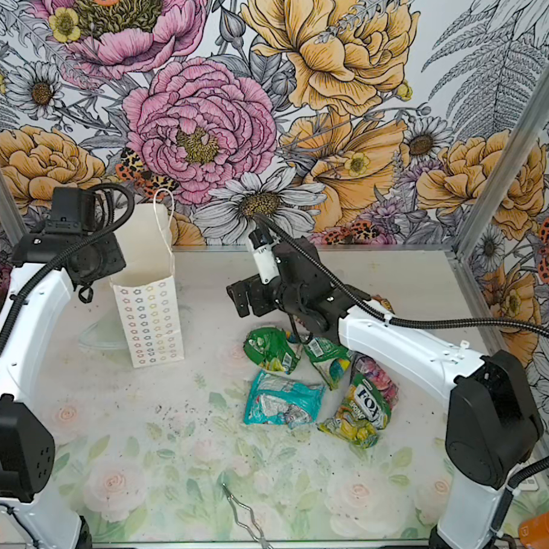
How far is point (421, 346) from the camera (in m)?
0.552
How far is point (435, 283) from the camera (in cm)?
117.7
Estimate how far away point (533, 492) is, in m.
0.837
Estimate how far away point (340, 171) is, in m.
1.094
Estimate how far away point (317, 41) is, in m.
0.876
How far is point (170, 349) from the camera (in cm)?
96.7
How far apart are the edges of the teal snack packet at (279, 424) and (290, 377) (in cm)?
9.7
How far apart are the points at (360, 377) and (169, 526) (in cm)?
43.9
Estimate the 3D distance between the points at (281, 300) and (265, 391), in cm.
25.1
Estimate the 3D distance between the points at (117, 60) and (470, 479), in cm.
91.2
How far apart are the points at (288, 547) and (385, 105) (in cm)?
88.6
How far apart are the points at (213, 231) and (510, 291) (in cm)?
74.1
